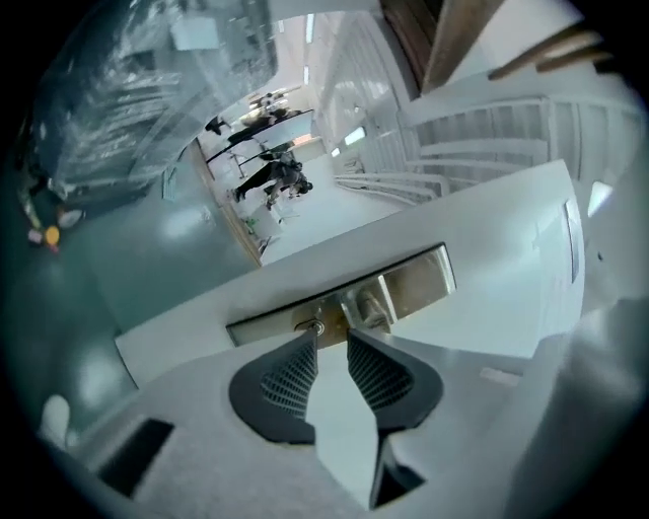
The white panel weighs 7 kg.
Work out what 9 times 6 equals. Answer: Nine times six equals 54.
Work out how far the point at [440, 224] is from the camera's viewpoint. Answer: Estimated at 5.8 inches.
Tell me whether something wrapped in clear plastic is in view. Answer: Yes, at the upper left.
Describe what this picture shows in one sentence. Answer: A wide-angle view shows a gripper's dark ribbed fingers in front of a white panel with a shiny metal fitting, with a bright room behind it.
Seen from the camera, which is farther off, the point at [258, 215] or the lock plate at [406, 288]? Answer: The point at [258, 215] is the farther one.
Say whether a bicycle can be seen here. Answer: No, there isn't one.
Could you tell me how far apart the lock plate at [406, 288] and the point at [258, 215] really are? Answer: About 104.5 inches apart.
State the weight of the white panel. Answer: 7 kg
